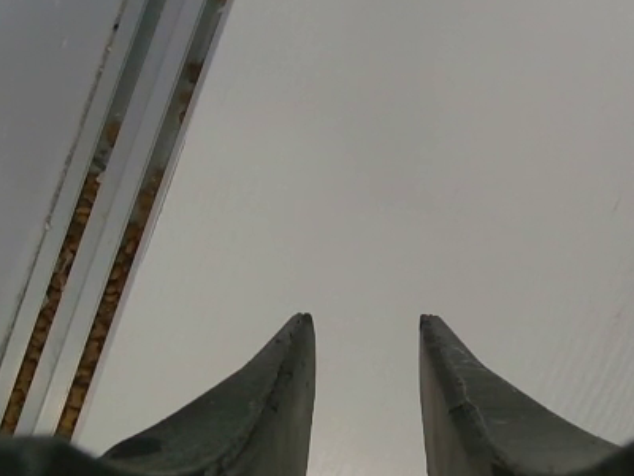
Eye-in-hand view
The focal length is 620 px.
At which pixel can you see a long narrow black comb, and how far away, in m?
No long narrow black comb in view, so I can't say.
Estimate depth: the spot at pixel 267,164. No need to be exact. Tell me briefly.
The distance between the lens and the spot at pixel 267,164 is 0.26 metres.
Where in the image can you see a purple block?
I don't see any purple block in this image.
